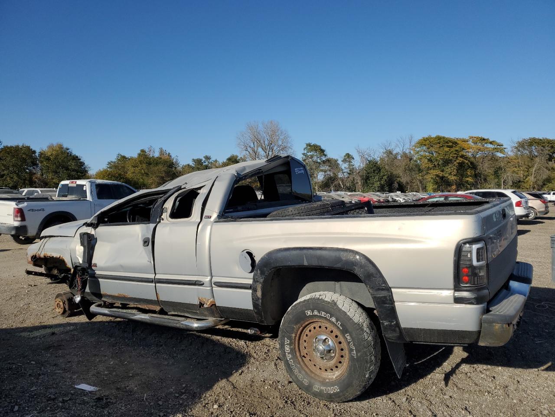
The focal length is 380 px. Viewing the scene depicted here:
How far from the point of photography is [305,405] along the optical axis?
2898 millimetres

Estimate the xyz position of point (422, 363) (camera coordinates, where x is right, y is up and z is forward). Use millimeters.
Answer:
(1353, -1446, 3514)

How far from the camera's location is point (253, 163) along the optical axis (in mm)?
4273

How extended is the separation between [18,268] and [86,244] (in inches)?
224

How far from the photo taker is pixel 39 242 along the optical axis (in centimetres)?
527

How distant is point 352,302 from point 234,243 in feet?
3.62

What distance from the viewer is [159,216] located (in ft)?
12.6

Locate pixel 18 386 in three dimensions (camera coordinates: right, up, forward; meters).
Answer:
(-2.20, -1.51, 3.19)

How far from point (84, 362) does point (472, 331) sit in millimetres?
3501

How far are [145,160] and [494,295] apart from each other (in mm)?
44040

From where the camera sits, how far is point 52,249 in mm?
4875

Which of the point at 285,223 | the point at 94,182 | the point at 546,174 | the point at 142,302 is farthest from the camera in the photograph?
the point at 546,174

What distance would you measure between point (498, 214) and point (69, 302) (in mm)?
5012

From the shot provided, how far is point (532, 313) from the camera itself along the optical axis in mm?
4645

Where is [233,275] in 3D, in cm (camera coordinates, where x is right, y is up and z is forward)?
(-39, -58, 328)

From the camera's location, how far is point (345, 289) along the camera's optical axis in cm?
304

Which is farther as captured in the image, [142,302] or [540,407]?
[142,302]

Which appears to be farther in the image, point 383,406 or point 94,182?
point 94,182

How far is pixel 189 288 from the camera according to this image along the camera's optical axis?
354 cm

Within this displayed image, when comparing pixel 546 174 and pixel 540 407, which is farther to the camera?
pixel 546 174

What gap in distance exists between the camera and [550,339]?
388cm

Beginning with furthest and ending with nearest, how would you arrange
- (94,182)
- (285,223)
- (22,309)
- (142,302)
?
(94,182) → (22,309) → (142,302) → (285,223)

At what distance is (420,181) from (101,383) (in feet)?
181
